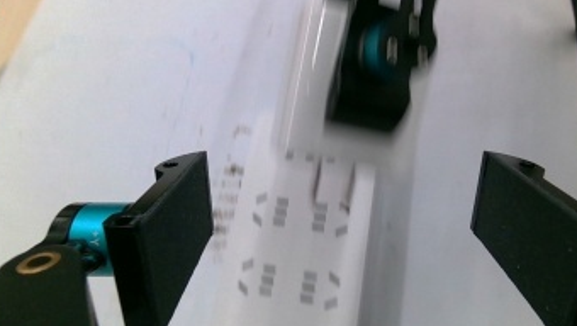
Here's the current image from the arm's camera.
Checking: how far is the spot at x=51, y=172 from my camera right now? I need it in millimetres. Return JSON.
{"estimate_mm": 328}
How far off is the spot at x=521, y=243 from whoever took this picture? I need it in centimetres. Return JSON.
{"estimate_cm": 8.5}
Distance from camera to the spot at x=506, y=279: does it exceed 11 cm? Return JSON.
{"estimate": true}
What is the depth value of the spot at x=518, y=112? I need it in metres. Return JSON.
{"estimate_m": 0.256}
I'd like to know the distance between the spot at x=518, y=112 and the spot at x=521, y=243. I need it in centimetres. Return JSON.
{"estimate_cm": 21.0}
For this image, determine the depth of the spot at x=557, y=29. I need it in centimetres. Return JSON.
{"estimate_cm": 27.3}
